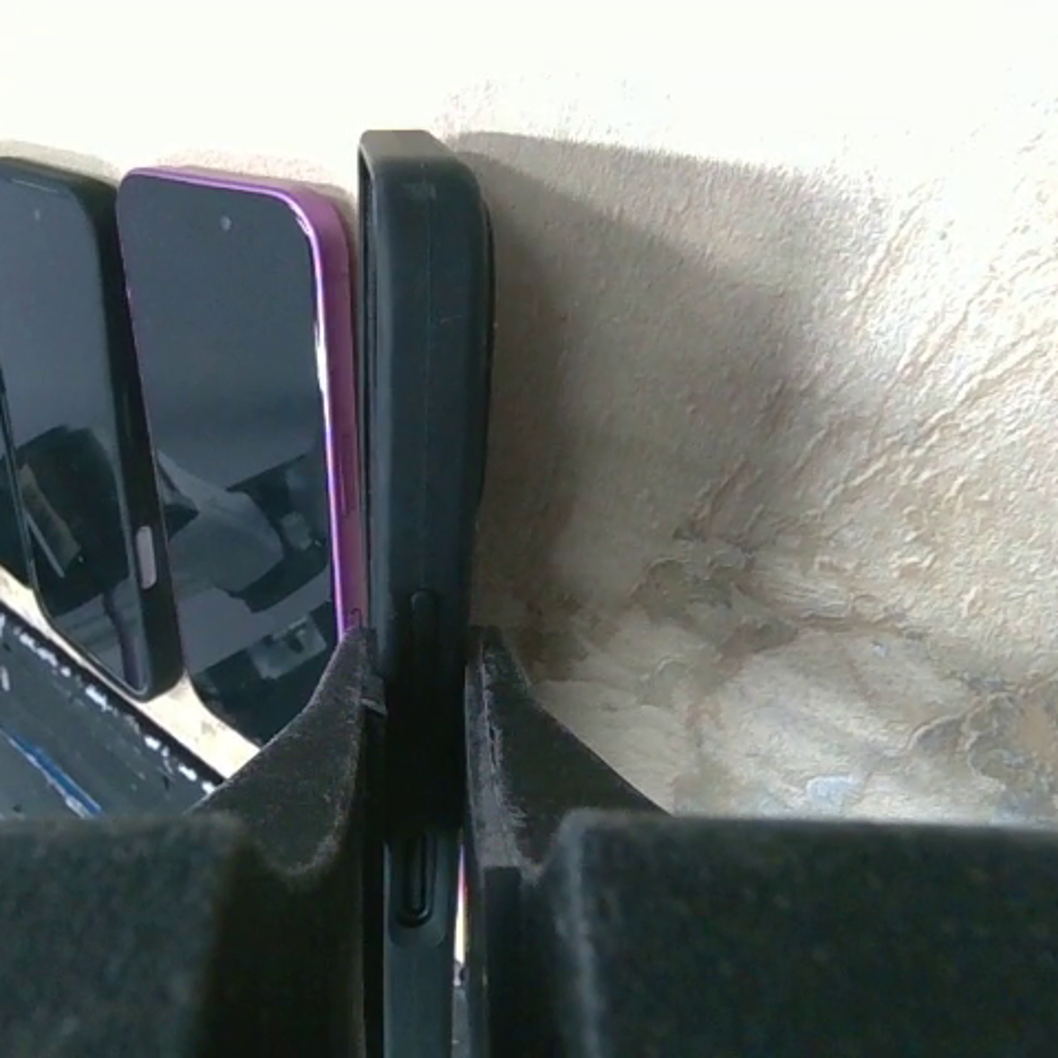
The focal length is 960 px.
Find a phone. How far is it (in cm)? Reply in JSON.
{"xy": [40, 210], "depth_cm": 23.6}
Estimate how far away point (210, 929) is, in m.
0.032
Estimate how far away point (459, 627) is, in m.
0.115
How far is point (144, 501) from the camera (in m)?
0.254
